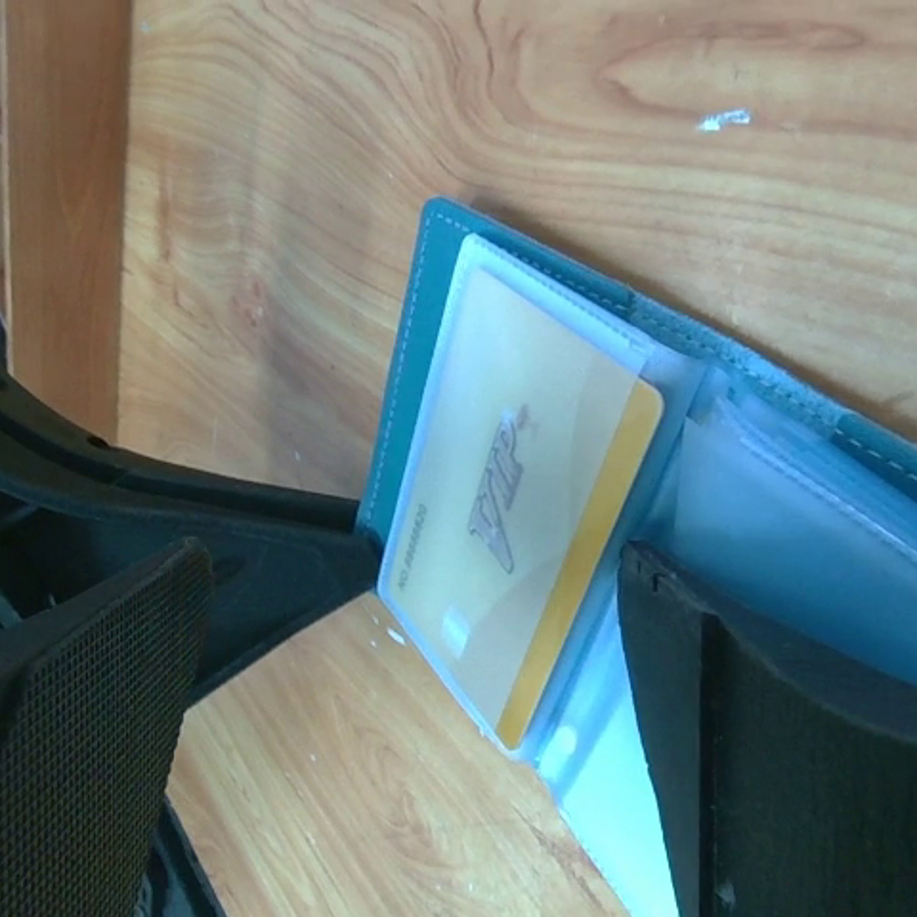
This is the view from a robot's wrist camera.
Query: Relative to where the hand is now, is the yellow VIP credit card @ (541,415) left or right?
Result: It's right for the yellow VIP credit card @ (541,415).
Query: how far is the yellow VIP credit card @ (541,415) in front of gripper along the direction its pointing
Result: It's 21 mm.
